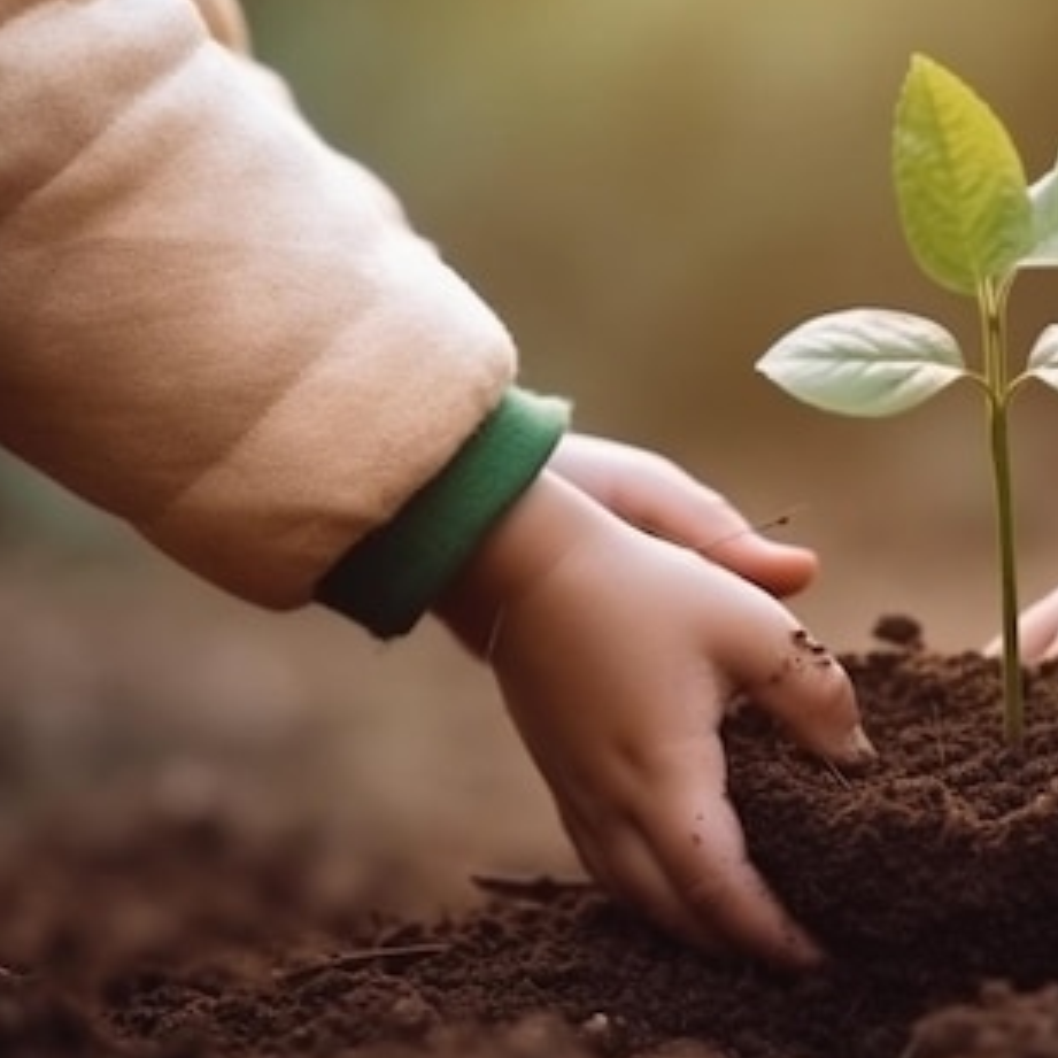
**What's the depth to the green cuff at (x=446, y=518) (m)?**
0.675

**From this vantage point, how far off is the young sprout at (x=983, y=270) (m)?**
0.660

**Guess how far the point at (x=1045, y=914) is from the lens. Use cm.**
65.7

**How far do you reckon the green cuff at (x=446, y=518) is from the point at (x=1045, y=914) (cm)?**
15.4

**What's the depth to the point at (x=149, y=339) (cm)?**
65.8

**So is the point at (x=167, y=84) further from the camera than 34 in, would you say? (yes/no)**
no

